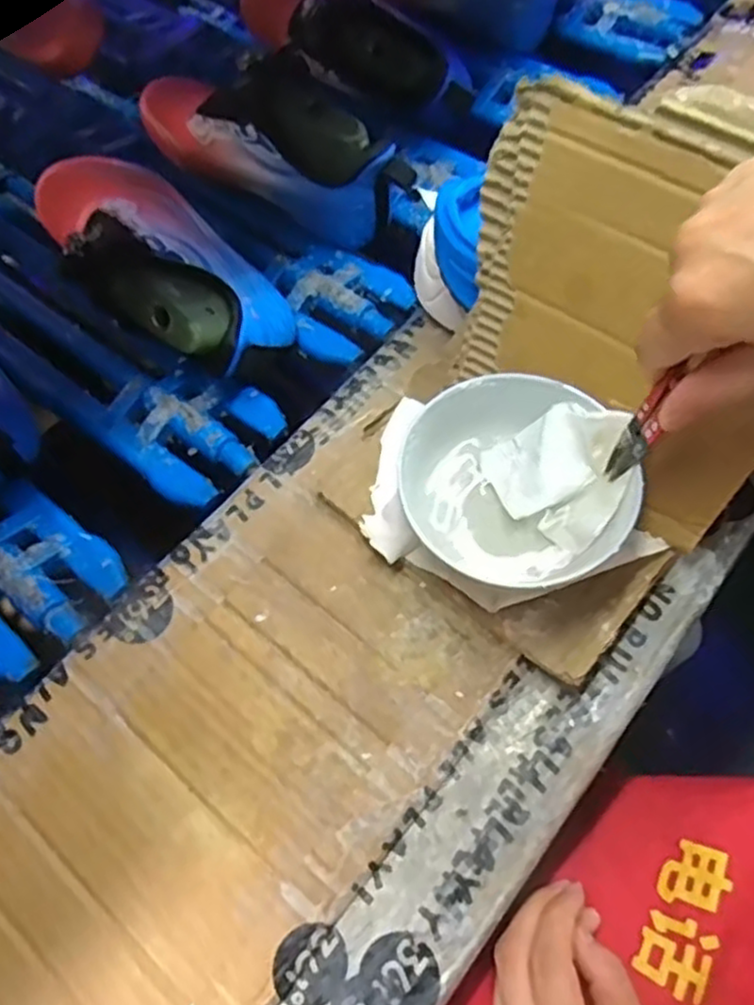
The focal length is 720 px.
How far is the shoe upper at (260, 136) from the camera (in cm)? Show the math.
Edge pixels: (170, 76), (360, 249)
True size ≈ 19.0 cm
Size in pixels = sqrt((360 - 170)^2 + (249 - 76)^2) = 257 px
Depth = focal length * true size / size in pixels = 720 * 19.0 / 257 = 53.2 cm
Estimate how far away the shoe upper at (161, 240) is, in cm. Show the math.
Edge pixels: (52, 164), (244, 352)
True size ≈ 18.8 cm
Size in pixels = sqrt((244 - 52)^2 + (352 - 164)^2) = 269 px
Depth = focal length * true size / size in pixels = 720 * 18.8 / 269 = 50.3 cm
